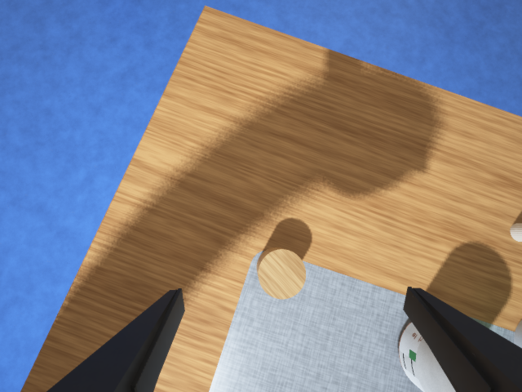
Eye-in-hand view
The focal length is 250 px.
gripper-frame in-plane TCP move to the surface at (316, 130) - 1.8 inches to the right, 1.9 inches up
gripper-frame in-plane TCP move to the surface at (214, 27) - 2.8 inches to the left, 6.3 inches up
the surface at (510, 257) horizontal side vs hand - right
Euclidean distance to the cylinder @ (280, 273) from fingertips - 4.2 inches
